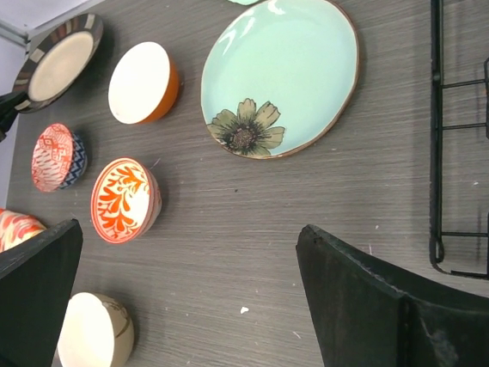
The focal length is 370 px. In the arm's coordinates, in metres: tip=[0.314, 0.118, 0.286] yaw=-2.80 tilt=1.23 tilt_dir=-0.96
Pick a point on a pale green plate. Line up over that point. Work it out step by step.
Pale green plate: pixel (281, 65)
Where the gripper would land: (357, 265)
Offset right in the image ≈ -0.055 m
Offset up in the image ≈ 0.232 m
Image right, in the arm's axes = (cos(yaw), sin(yaw)) = (cos(-2.80), sin(-2.80)) = (-0.942, -0.335)
Image up, in the arm's axes = (-sin(yaw), cos(yaw)) = (0.335, -0.942)
Move = offset right × image right + offset up × image up = -0.055 × (-0.942, -0.335) + 0.232 × (0.335, -0.942) = (0.130, -0.200) m
New position = tip + move = (0.314, 0.118) + (0.130, -0.200) = (0.444, -0.082) m
Length of the move = √(0.130² + (-0.200)²) = 0.239 m
Already lined up (within 0.02 m)? 0.239 ≥ 0.02, so no
